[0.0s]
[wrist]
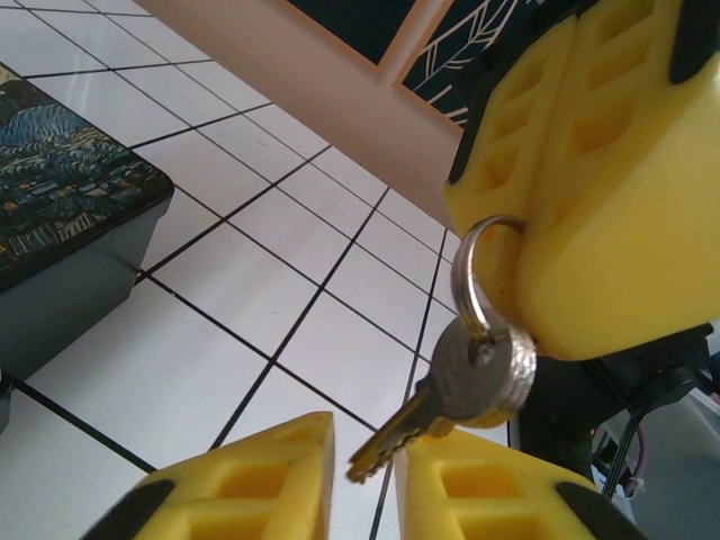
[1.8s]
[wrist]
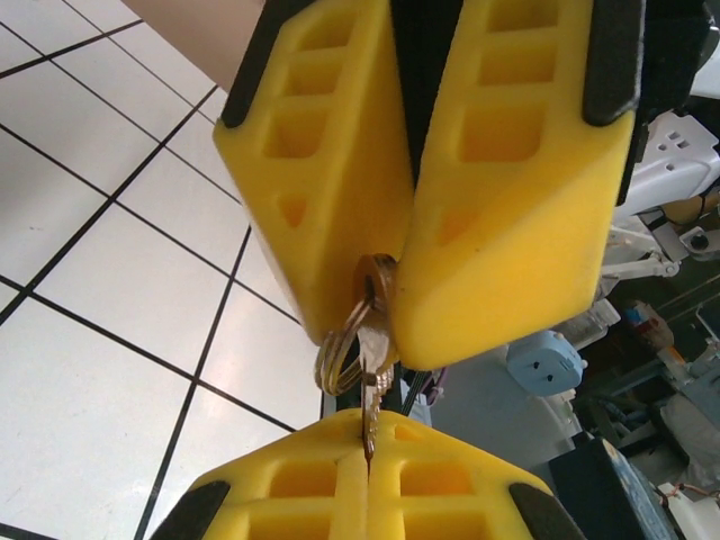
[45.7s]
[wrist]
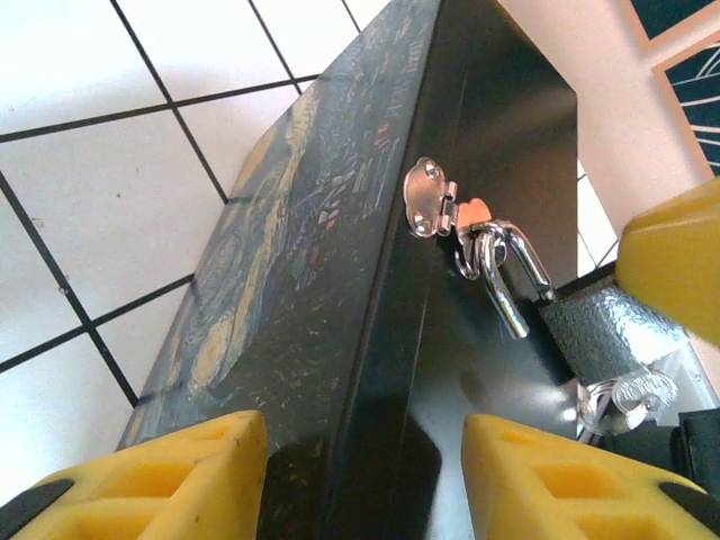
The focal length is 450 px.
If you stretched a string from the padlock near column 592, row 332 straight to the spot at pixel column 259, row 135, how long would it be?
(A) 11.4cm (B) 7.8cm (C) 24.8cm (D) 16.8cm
(C) 24.8cm
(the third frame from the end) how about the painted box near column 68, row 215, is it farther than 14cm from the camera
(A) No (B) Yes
(B) Yes
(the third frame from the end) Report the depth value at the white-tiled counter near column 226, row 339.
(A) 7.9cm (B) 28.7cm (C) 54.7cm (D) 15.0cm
(B) 28.7cm
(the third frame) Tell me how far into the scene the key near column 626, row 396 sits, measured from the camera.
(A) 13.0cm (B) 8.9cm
(A) 13.0cm
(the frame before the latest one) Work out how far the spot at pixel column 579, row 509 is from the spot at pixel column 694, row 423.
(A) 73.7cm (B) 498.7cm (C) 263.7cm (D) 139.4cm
(C) 263.7cm
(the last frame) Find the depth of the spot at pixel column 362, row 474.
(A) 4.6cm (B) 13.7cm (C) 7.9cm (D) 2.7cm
(C) 7.9cm
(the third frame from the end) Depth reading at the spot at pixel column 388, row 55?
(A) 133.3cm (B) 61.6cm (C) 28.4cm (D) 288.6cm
(B) 61.6cm
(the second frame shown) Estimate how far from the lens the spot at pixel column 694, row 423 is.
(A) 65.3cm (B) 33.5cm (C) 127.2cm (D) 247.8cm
(D) 247.8cm
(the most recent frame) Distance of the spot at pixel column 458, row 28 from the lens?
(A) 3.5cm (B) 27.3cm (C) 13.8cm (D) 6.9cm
(C) 13.8cm
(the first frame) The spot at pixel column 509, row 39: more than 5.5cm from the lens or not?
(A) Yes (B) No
(A) Yes
